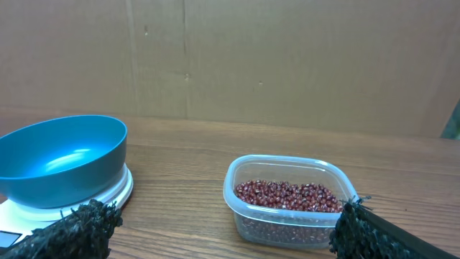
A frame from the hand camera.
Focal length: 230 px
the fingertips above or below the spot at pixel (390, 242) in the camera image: Above
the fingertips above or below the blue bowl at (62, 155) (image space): Below
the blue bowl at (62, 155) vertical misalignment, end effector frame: Down by 12 centimeters
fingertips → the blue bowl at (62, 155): 39 centimeters
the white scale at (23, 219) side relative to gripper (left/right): Left
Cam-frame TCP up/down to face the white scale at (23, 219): Down
